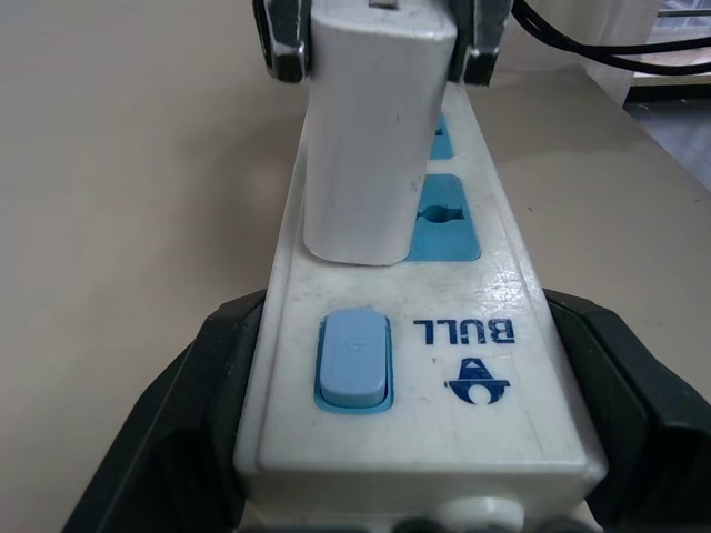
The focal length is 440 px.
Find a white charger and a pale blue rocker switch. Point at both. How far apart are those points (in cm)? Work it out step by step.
White charger: at (372, 123), depth ≈ 7.0 cm
Pale blue rocker switch: at (353, 358), depth ≈ 7.4 cm
Gap across the image ≈ 3.9 cm
Depth gap = 7.4 − 7.0 = 0.4 cm
Total distance = √(gap across the image² + depth gap²) = √(3.9² + 0.4²) = 3.9 cm
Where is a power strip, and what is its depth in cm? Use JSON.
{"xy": [413, 334], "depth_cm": 8.2}
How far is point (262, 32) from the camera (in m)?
0.067
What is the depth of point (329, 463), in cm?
6.4
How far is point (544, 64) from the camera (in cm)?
24.9
